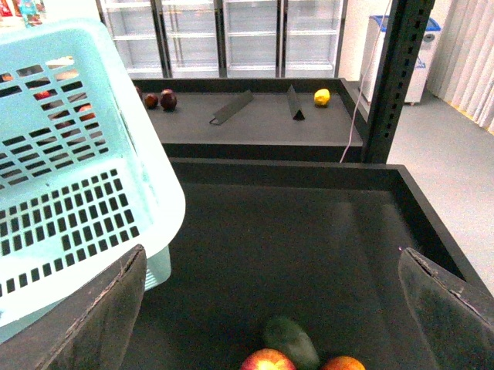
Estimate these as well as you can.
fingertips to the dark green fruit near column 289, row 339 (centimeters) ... 40.4
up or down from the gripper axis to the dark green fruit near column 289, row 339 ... down
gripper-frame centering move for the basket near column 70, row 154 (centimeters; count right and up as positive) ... [-24.9, -9.8]
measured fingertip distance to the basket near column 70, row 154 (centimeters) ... 40.6
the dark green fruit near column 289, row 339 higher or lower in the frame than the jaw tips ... lower
